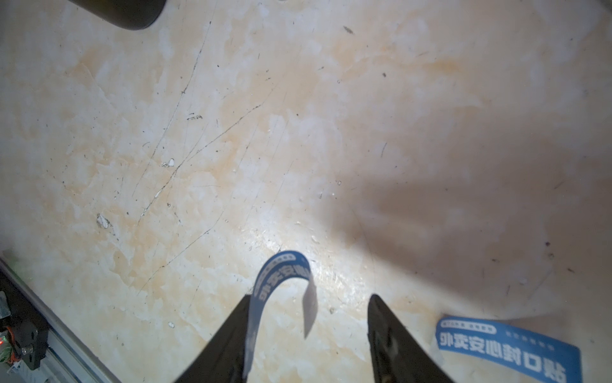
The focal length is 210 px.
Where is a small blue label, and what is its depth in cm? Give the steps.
Location: (523, 350)
Edges: (505, 365), (517, 327)
Span in the image = sqrt((517 - 505)^2 + (365 - 327)^2) = 40 px
True span: about 2.1 cm
Depth = focal length * true span / span in the image = 210 * 2.1 / 40 = 11.0 cm
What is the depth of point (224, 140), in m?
0.170
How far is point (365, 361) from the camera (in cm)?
14.4
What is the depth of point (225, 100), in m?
0.167
